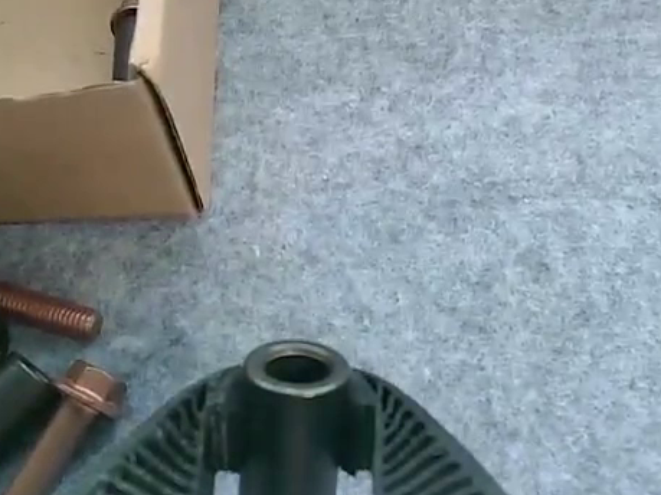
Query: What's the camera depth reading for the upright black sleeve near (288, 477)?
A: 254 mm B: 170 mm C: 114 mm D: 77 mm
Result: C: 114 mm
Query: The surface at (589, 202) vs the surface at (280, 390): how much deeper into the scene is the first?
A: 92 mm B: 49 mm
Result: A: 92 mm
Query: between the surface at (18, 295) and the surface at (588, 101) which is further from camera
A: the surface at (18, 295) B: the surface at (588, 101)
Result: B: the surface at (588, 101)
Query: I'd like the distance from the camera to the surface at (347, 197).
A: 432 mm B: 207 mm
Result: B: 207 mm
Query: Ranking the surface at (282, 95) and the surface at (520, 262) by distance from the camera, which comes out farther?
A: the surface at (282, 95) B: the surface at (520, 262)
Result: A: the surface at (282, 95)
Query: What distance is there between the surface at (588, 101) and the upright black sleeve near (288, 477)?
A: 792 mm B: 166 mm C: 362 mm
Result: B: 166 mm
